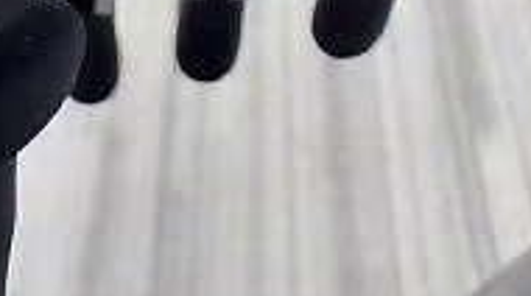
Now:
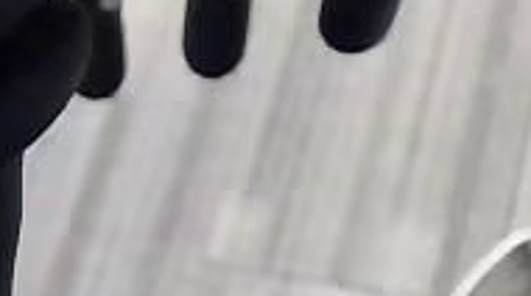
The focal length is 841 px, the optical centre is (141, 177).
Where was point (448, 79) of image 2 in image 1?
out of view
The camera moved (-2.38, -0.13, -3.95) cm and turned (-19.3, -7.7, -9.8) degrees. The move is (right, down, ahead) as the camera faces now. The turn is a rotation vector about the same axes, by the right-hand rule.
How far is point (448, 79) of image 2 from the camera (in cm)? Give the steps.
In image 1: out of view, so can't triangulate
Depth by eye ≈ 56.9 cm
